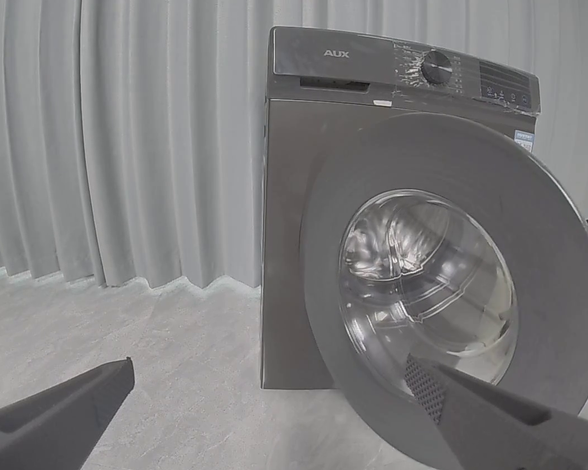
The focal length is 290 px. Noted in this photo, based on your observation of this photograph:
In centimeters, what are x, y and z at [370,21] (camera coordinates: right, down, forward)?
(28.1, -72.8, 84.5)

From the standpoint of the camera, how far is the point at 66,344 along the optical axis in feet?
2.51

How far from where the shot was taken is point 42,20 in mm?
634

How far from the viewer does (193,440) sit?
1.913 feet

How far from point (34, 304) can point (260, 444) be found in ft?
3.40

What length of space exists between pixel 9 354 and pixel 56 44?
1102mm

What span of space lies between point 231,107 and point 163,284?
77.3cm

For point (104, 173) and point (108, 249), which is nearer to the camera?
point (104, 173)

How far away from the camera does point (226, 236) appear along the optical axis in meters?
1.14

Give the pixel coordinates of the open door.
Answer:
[554,258]

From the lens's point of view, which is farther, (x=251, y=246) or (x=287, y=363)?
(x=251, y=246)

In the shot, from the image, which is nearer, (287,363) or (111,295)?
(287,363)

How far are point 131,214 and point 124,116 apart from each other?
0.38m

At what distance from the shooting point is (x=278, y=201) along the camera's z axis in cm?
53.3

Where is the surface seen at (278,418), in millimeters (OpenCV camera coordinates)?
(-31, 468, 673)

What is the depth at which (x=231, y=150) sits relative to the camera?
99.0 centimetres

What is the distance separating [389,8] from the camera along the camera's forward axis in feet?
2.87

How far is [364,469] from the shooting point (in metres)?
0.55
